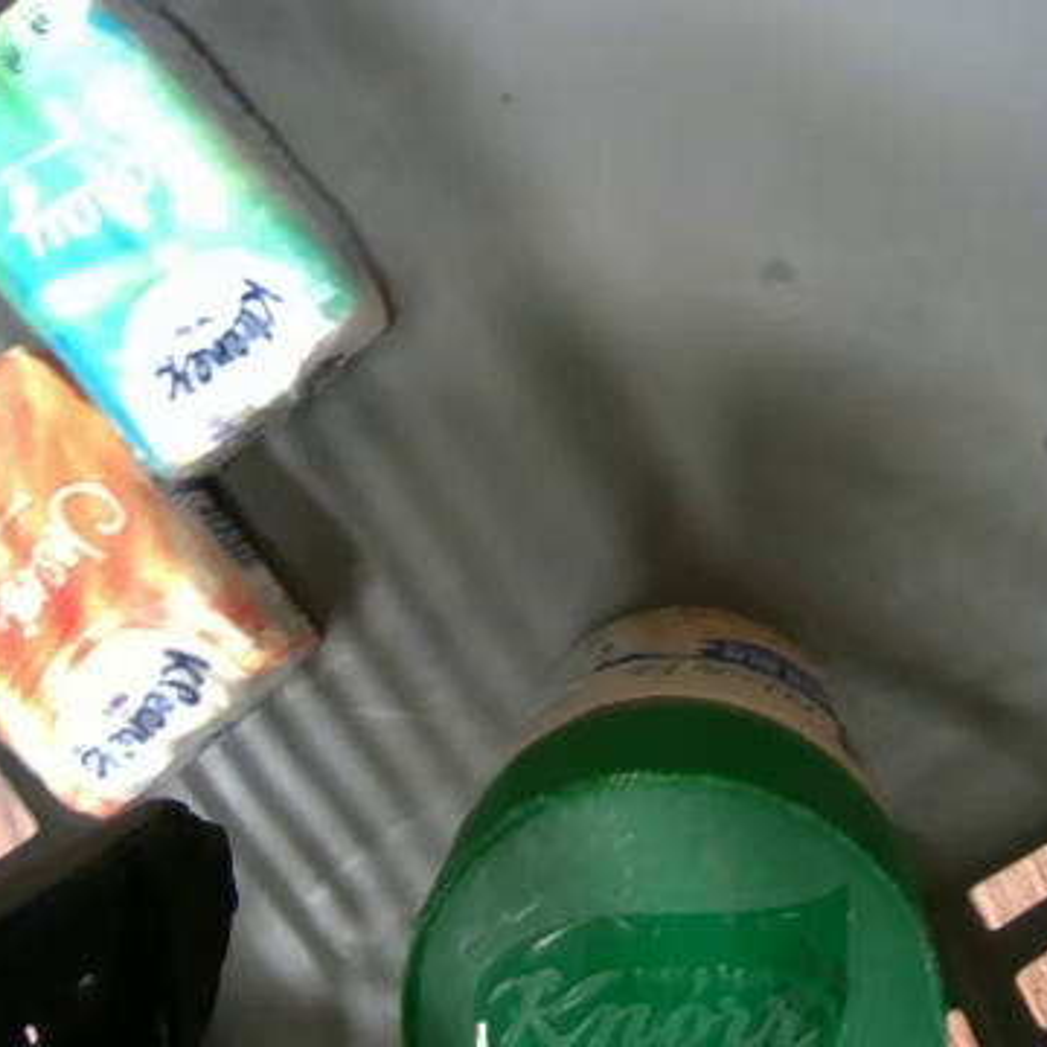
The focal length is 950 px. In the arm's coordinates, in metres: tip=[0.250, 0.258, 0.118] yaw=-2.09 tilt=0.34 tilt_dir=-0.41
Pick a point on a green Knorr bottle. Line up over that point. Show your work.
Green Knorr bottle: at (676, 897)
Going straight down, the gripper lands at: (657, 839)
Error right in the picture ≈ 0.002 m
Error up in the picture ≈ -0.006 m
Picture right, in the arm's axes = (cos(yaw), sin(yaw)) = (cos(-2.09), sin(-2.09)) = (-0.496, -0.868)
Picture up, in the arm's axes = (-sin(yaw), cos(yaw)) = (0.868, -0.496)
Move = error right · picture right + error up · picture up = 0.002 · (-0.496, -0.868) + (-0.006) · (0.868, -0.496) = (-0.006, 0.001) m
Target = tip + move = (0.250, 0.258) + (-0.006, 0.001) = (0.244, 0.259) m
Length of the move = √((-0.006)² + 0.001²) = 0.006 m
Lined up before the move (within 0.02 m)? 0.006 < 0.02, so yes
